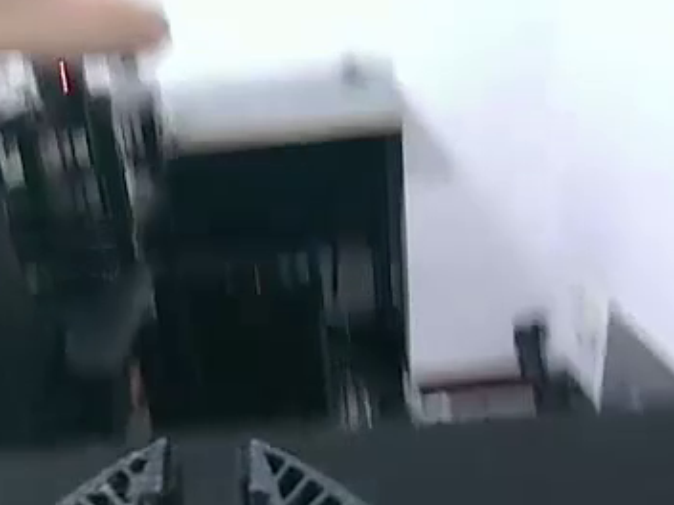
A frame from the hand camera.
The spot at pixel 330,165 is at a depth of 1.71m.
The spot at pixel 615,295 is at a depth of 1.44m.
The spot at pixel 255,138 is at a depth of 1.62m.
